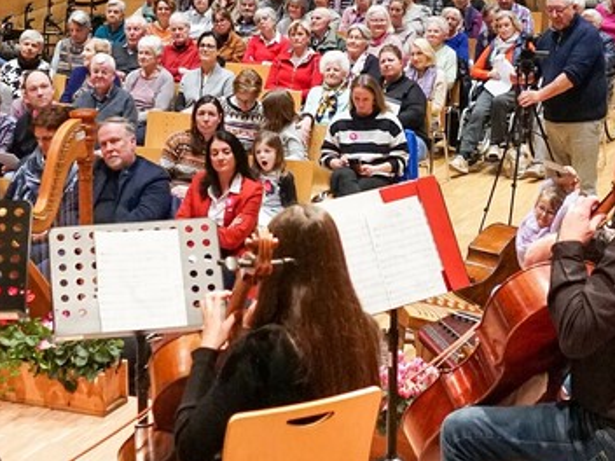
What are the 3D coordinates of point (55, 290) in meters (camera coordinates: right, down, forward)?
(-0.63, 0.15, 4.32)

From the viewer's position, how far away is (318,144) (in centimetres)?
902

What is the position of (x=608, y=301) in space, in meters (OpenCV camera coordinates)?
(0.64, 0.15, 3.67)

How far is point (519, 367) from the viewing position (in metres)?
4.16

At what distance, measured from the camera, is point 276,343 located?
342 cm

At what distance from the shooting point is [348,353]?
11.4ft

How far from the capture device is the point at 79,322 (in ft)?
14.1

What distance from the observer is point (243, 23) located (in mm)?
13714

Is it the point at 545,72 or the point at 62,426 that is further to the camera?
the point at 545,72

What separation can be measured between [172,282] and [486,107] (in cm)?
681

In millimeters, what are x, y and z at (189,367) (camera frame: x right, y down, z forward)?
(-263, 307, 3887)

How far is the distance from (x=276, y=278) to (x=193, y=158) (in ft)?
17.4

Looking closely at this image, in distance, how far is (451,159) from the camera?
11039 millimetres

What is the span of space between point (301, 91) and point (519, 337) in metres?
6.89

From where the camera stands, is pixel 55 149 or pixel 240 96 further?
pixel 240 96

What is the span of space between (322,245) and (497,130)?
7.76 m

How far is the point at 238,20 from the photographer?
13.7 m

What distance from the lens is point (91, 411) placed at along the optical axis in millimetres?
5968

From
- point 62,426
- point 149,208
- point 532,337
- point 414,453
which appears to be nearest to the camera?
point 532,337

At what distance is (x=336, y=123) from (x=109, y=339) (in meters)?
2.83

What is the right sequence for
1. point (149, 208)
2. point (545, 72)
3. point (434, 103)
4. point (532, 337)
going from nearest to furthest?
1. point (532, 337)
2. point (149, 208)
3. point (545, 72)
4. point (434, 103)

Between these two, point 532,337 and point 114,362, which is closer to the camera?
point 532,337

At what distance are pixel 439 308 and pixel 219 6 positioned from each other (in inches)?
276
